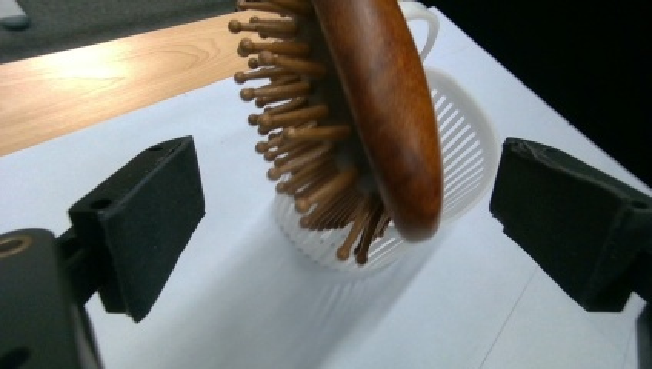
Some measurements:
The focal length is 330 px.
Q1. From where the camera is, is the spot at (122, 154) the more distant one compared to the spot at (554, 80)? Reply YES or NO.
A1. NO

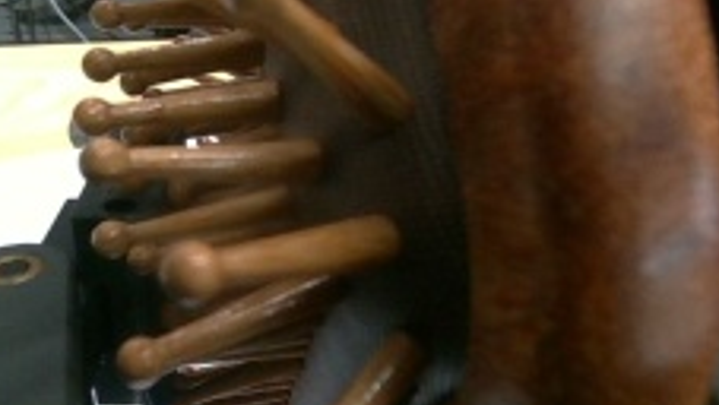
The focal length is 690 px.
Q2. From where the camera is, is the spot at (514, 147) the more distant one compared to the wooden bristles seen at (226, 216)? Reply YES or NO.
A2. NO

